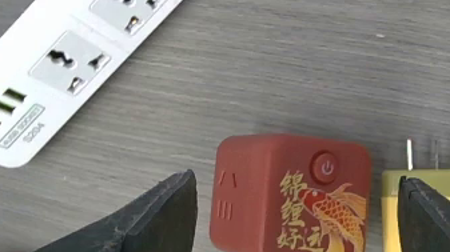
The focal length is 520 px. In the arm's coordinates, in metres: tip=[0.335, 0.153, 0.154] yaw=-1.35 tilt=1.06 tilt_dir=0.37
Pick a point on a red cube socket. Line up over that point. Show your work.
Red cube socket: at (290, 207)
Going straight down, the gripper lands at: (345, 196)
Offset right in the picture ≈ -0.020 m
Offset up in the picture ≈ -0.006 m
Picture right, in the arm's axes = (cos(yaw), sin(yaw)) = (cos(-1.35), sin(-1.35)) = (0.219, -0.976)
Picture up, in the arm's axes = (-sin(yaw), cos(yaw)) = (0.976, 0.219)
Move = offset right × picture right + offset up × picture up = -0.020 × (0.219, -0.976) + (-0.006) × (0.976, 0.219) = (-0.010, 0.018) m
New position = tip + move = (0.335, 0.153) + (-0.010, 0.018) = (0.325, 0.171) m
Length of the move = √((-0.010)² + 0.018²) = 0.021 m
Lined up to begin with (within 0.02 m)? 0.021 ≥ 0.02, so no
